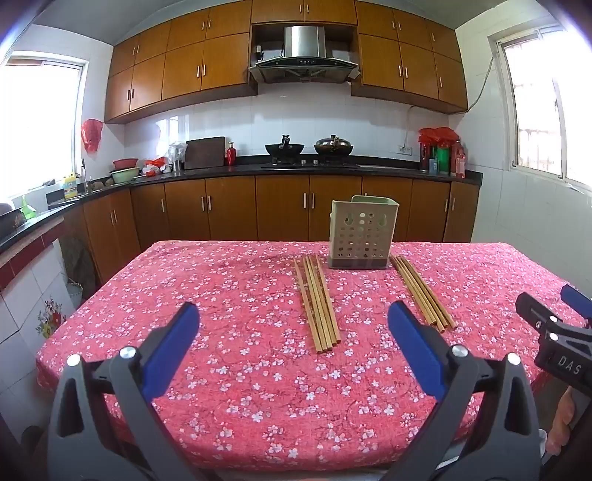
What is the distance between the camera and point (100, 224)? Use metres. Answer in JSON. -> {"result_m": 1.21}
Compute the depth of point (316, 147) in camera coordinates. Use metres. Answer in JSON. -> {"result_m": 1.70}
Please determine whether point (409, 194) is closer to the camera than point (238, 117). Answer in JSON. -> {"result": true}
